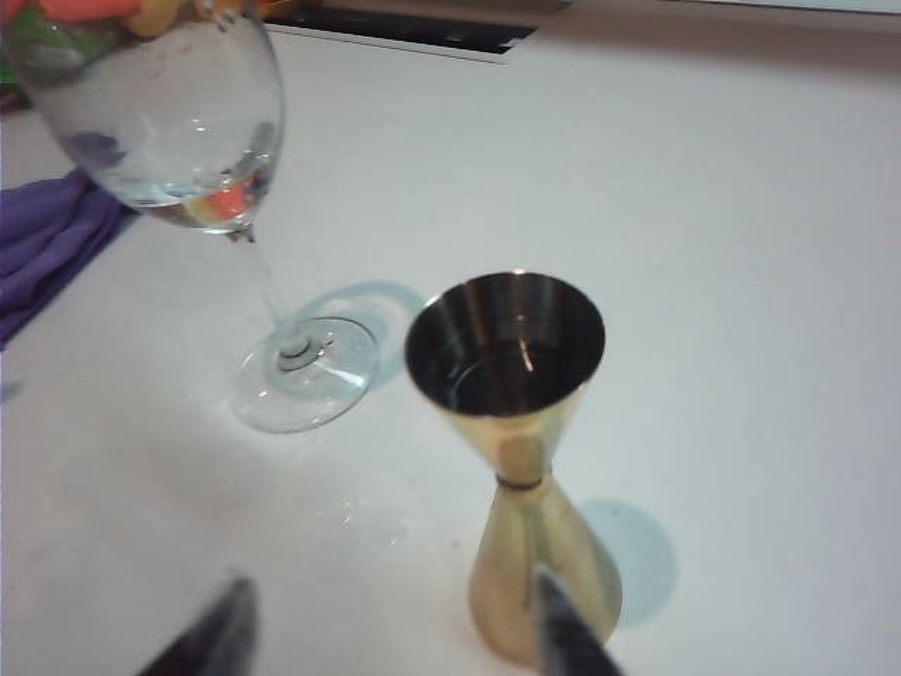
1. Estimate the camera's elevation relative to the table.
~222 millimetres
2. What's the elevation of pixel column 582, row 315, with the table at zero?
~122 millimetres
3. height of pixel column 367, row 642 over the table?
~0 millimetres
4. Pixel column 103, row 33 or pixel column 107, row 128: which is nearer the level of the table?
Pixel column 107, row 128
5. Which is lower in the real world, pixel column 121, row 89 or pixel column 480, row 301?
Pixel column 480, row 301
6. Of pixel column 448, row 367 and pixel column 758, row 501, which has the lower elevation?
Pixel column 758, row 501
